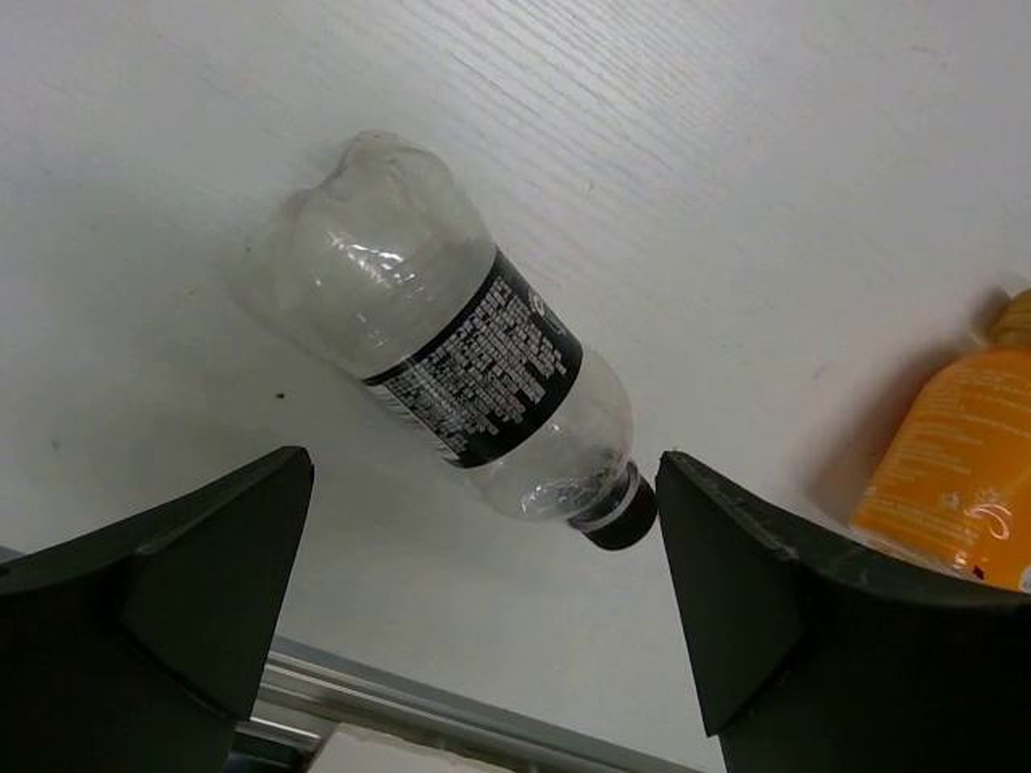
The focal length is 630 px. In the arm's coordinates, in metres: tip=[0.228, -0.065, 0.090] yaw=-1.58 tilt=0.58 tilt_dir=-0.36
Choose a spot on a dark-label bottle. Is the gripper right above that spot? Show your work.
Dark-label bottle: pixel (459, 379)
Going straight down, the gripper lands at: (464, 422)
Gap right in the image ≈ -0.001 m
Gap up in the image ≈ 0.013 m
Image right, in the arm's axes = (cos(yaw), sin(yaw)) = (cos(-1.58), sin(-1.58)) = (-0.009, -1.000)
Image up, in the arm's axes = (-sin(yaw), cos(yaw)) = (1.000, -0.009)
Move = gap right × image right + gap up × image up = -0.001 × (-0.009, -1.000) + 0.013 × (1.000, -0.009) = (0.013, 0.001) m
Target = tip + move = (0.228, -0.065) + (0.013, 0.001) = (0.241, -0.064) m
Distance to move = √(0.013² + 0.001²) = 0.013 m
Lined up (within 0.02 m)? 0.013 < 0.02, so yes
